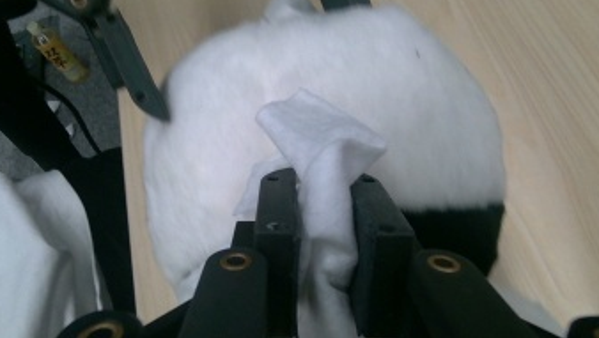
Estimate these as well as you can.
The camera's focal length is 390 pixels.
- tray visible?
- Nope
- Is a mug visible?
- Nope
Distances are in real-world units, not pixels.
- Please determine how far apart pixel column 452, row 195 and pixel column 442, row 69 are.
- About 1.8 inches
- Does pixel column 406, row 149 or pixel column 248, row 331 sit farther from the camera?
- Pixel column 406, row 149
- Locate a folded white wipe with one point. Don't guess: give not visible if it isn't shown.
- column 319, row 140
